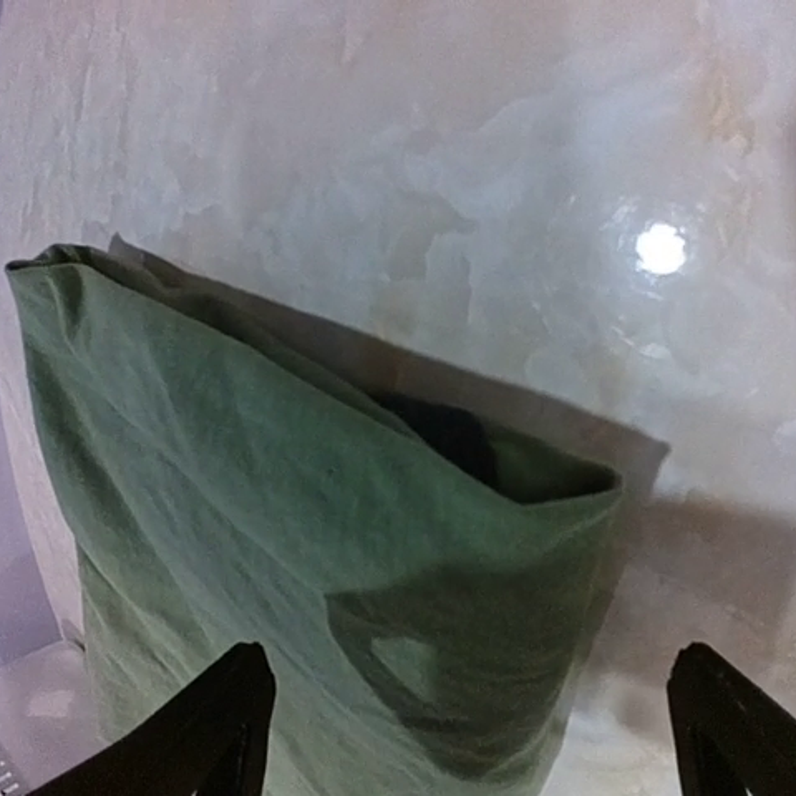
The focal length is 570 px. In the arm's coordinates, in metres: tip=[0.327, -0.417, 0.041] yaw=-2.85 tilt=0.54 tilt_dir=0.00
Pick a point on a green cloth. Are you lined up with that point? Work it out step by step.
Green cloth: pixel (249, 501)
Where the gripper would land: (480, 669)
Error right in the image: about -0.054 m
Error up in the image: about 0.023 m
Image right, in the arm's axes = (cos(yaw), sin(yaw)) = (cos(-2.85), sin(-2.85)) = (-0.958, -0.287)
Image up, in the arm's axes = (-sin(yaw), cos(yaw)) = (0.287, -0.958)
Move = error right * image right + error up * image up = -0.054 * (-0.958, -0.287) + 0.023 * (0.287, -0.958) = (0.058, -0.007) m
Target = tip + move = (0.327, -0.417) + (0.058, -0.007) = (0.385, -0.424) m
Length of the move = sqrt(0.058^2 + (-0.007)^2) = 0.058 m
Lined up (within 0.02 m)? 0.058 >= 0.02, so no
